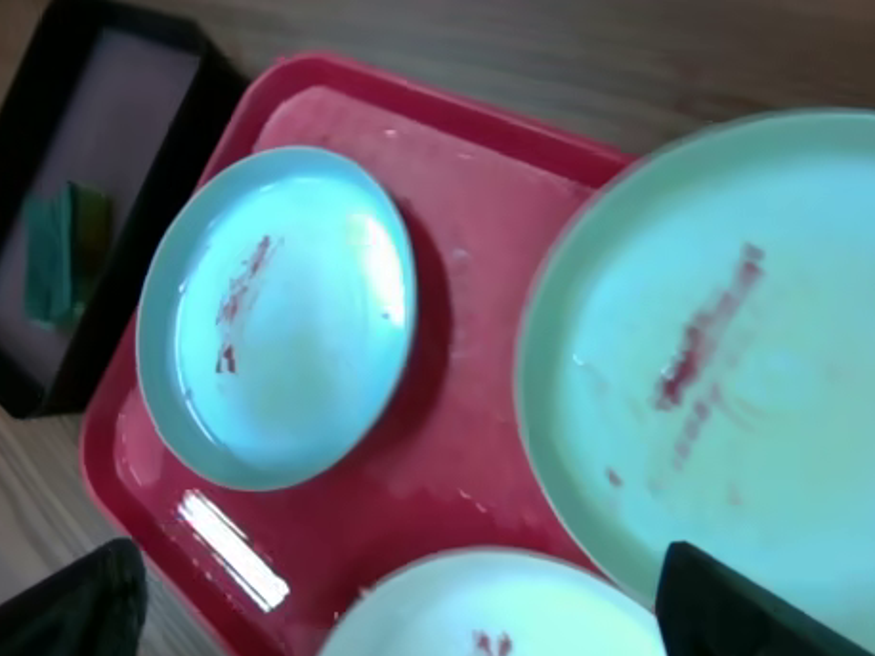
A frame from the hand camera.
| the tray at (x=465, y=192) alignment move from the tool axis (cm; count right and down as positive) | 3.0, -1.1 |
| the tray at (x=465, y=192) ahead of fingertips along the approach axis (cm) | 24.0 |
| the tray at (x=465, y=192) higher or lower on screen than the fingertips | higher |
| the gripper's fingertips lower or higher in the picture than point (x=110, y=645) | higher |
